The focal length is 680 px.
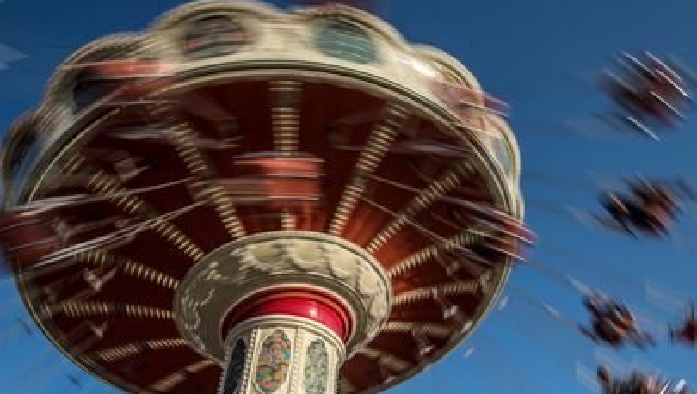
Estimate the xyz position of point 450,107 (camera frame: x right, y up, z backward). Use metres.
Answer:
(1.31, 1.15, -8.69)

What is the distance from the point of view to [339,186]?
9.73 m

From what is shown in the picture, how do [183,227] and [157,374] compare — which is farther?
[157,374]

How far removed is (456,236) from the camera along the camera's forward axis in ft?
34.8

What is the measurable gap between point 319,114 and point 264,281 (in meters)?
2.90

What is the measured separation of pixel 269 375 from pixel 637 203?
20.5ft

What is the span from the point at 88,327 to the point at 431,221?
20.9ft

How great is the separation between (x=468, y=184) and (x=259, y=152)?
3.01m

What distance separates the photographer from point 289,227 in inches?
403

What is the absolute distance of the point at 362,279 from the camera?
10.4 metres

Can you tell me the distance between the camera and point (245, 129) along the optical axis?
29.7 feet

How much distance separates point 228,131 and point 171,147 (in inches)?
32.0

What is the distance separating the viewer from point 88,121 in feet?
28.4

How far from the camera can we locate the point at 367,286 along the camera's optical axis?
10.5m

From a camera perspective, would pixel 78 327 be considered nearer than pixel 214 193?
No

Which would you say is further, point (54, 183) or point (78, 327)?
point (78, 327)

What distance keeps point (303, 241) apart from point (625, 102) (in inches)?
202

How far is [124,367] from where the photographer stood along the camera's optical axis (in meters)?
13.0

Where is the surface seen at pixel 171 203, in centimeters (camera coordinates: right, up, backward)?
(-259, -10, -999)

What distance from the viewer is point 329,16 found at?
28.3 ft

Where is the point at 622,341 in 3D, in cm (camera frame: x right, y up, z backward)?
(494, -261, -1197)
